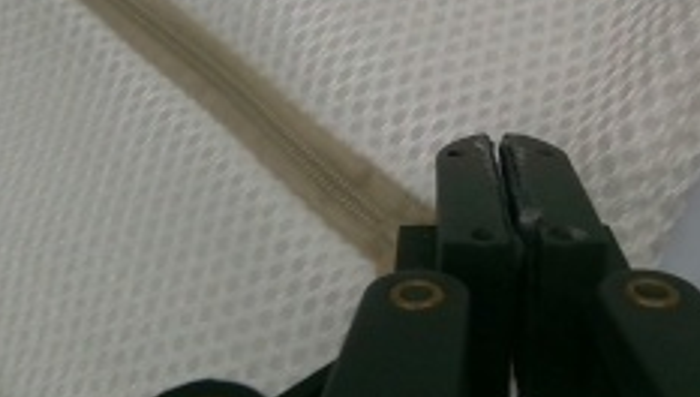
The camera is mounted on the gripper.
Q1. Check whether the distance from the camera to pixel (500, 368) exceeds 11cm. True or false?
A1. false

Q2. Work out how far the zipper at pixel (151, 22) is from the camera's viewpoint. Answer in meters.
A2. Somewhere near 0.147m.

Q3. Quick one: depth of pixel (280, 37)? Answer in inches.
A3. Maybe 5.1in.

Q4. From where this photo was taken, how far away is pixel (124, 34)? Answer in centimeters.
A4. I'd say 14.8cm.

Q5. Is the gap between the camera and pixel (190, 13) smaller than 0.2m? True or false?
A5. true

